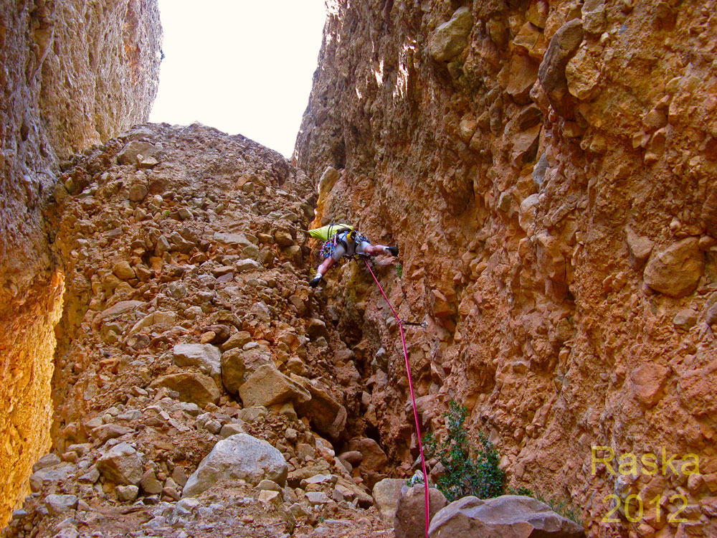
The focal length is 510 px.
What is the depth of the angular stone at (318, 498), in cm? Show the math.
Endpoints: (307, 498), (328, 497)
Real span ≈ 18.1 cm
Apparent span = √((328 - 307)² + (498 - 497)²) = 21 px
Distance from the camera = focal length × real span / apparent span = 510 × 18.1 / 21 = 439.6 cm
